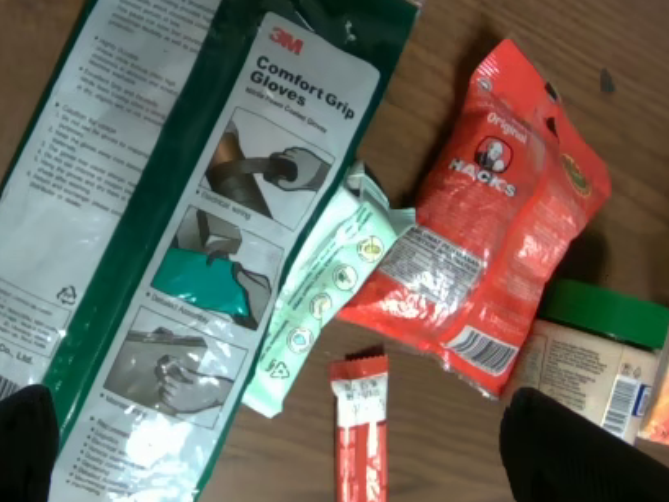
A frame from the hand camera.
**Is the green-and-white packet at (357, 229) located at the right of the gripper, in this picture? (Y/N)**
Y

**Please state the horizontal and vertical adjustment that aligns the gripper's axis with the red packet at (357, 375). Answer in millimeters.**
right by 44, down by 123

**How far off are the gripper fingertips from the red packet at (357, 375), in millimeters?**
199

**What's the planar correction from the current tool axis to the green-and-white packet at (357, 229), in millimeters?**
right by 40, down by 40

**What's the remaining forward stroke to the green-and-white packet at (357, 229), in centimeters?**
15.8

